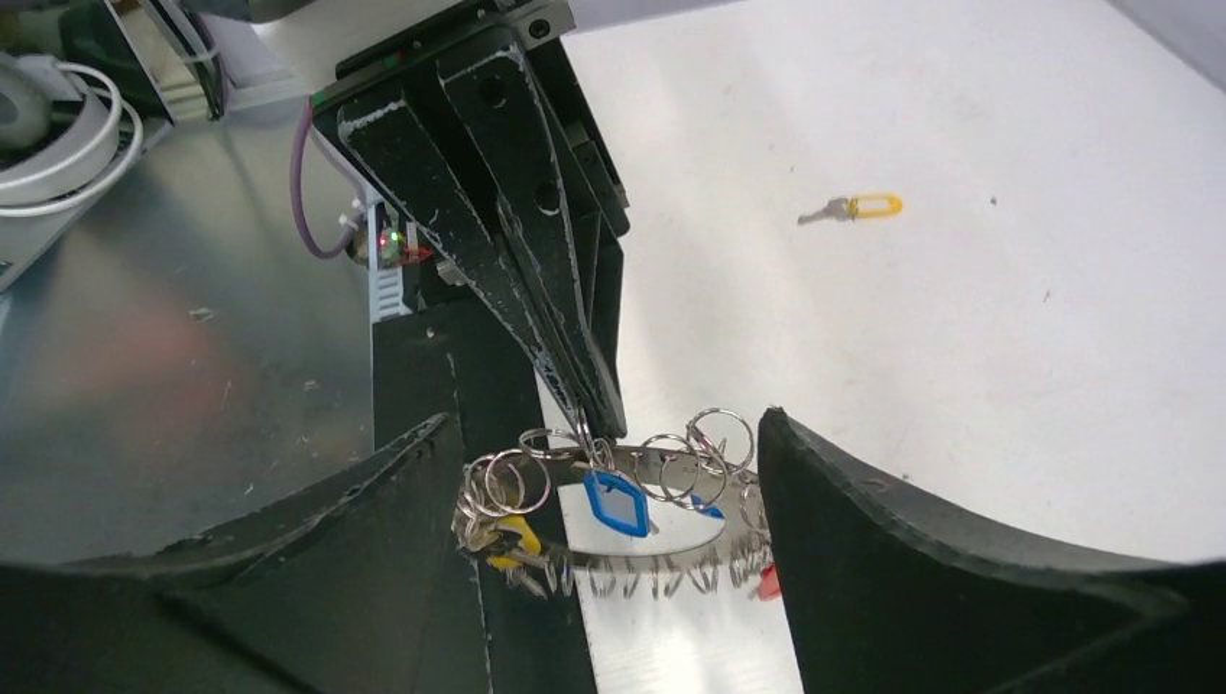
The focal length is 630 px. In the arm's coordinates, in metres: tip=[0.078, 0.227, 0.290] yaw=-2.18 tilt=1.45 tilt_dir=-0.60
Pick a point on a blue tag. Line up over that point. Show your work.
Blue tag: pixel (615, 498)
Where the gripper would land: (628, 519)
Gap right in the picture ~ -0.004 m
Gap up in the picture ~ 0.006 m
Picture right, in the arm's axes = (cos(yaw), sin(yaw)) = (cos(-2.18), sin(-2.18)) = (-0.572, -0.820)
Picture up, in the arm's axes = (-sin(yaw), cos(yaw)) = (0.820, -0.572)
Move = gap right * picture right + gap up * picture up = -0.004 * (-0.572, -0.820) + 0.006 * (0.820, -0.572) = (0.007, 0.000) m
Target = tip + move = (0.078, 0.227) + (0.007, 0.000) = (0.085, 0.227) m
Distance to move = sqrt(0.007**2 + 0.000**2) = 0.007 m
Already lined up (within 0.02 m)? 0.007 < 0.02, so yes
